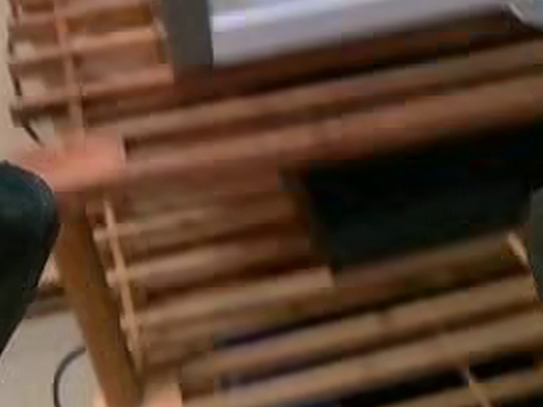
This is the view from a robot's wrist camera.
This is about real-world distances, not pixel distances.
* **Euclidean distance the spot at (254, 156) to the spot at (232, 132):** 0.021 meters
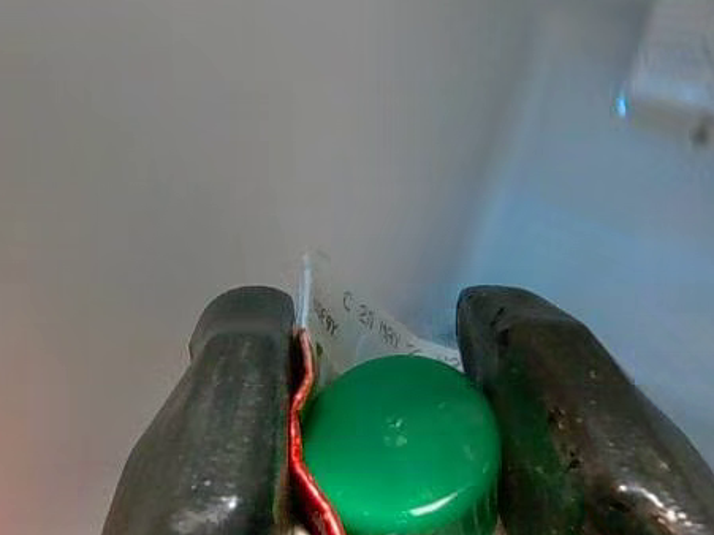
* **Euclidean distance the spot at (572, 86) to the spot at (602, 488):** 0.295 meters
